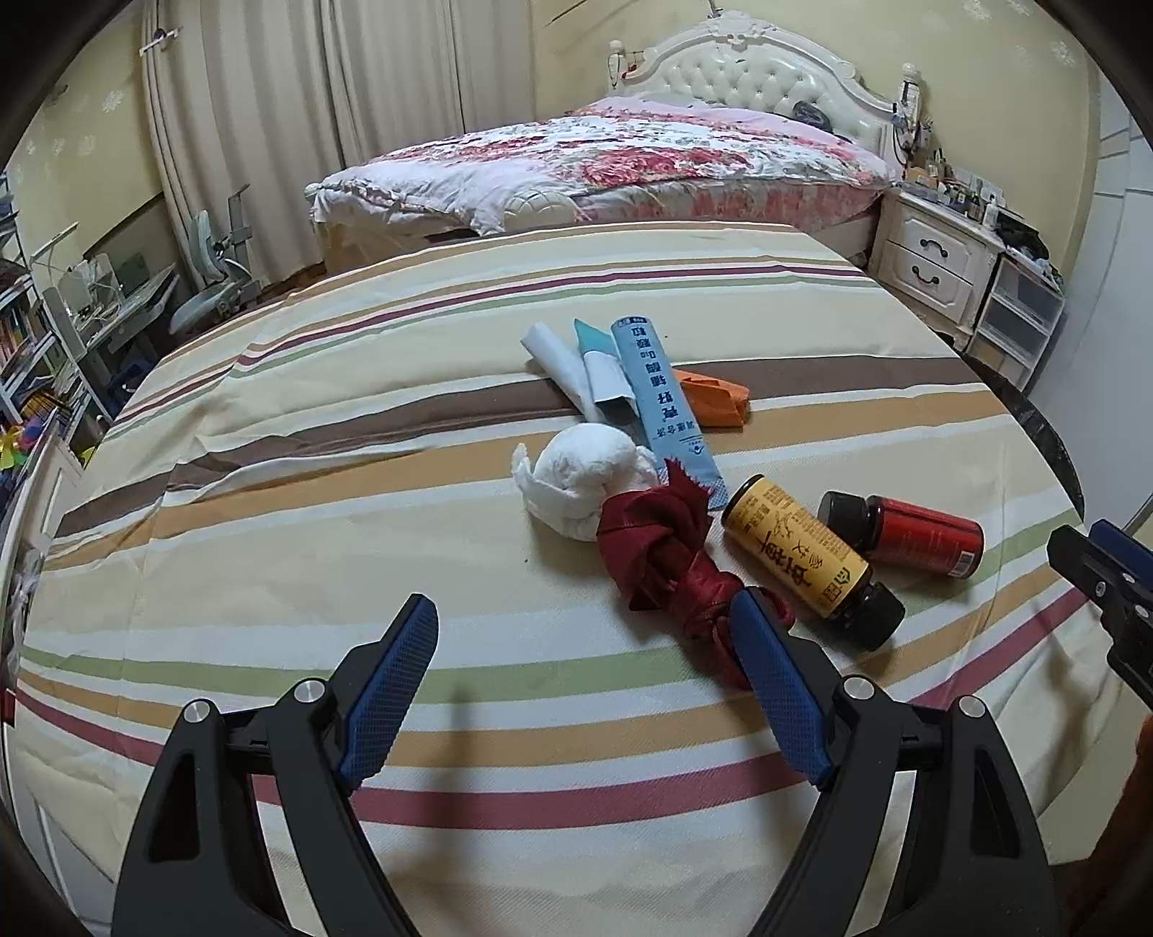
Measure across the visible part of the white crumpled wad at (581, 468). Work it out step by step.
True size ≈ 4.1 cm
Endpoints: (532, 516), (621, 431)
Size in the image = sqrt((621 - 532)^2 + (516 - 431)^2) = 123 px
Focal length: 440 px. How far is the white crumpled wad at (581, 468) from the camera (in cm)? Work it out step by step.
Distance from the camera = focal length * true size / size in the image = 440 * 4.1 / 123 = 14.7 cm
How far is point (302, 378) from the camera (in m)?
0.244
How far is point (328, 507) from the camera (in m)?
0.173
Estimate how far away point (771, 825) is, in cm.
8.9
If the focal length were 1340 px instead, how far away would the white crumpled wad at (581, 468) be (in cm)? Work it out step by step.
Distance from the camera = focal length * true size / size in the image = 1340 * 4.1 / 123 = 44.7 cm
